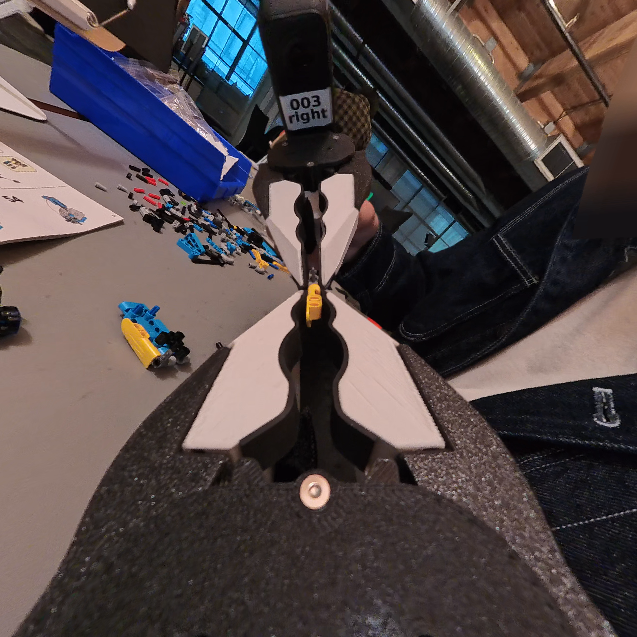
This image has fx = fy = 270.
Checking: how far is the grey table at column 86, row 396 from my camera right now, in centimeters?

15.6 centimeters

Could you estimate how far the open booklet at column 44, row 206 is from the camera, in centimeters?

23.8 centimeters

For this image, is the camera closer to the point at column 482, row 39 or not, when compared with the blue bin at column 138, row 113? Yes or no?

no

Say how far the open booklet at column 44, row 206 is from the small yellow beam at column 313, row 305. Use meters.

0.283 meters

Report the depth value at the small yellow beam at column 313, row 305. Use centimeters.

12.3 centimeters

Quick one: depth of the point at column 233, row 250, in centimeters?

42.8 centimeters

